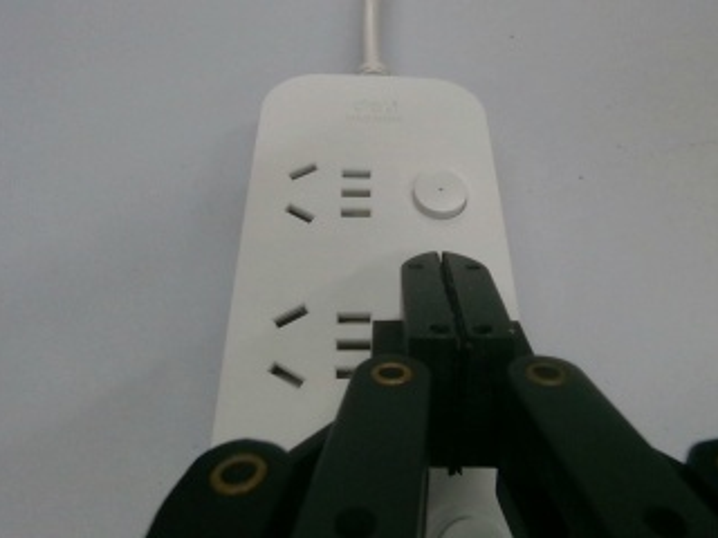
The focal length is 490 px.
the point at column 597, row 341 compared to the point at column 1, row 122, nearer: point at column 597, row 341
the point at column 339, row 142 depth (inches): 5.4
which farther the point at column 254, row 202 or the point at column 633, row 104: point at column 633, row 104
the point at column 512, row 223 vs the point at column 501, row 59 nearer: point at column 512, row 223
